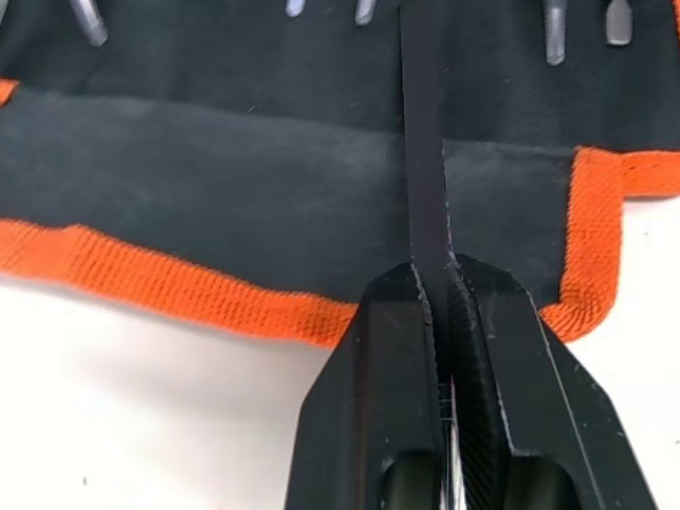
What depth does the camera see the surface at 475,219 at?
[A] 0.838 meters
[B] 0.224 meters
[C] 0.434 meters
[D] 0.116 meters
[D]

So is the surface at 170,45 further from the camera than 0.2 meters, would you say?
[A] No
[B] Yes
[A]

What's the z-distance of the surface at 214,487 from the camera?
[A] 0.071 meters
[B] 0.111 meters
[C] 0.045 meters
[B]

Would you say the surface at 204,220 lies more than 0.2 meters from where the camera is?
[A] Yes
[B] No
[B]

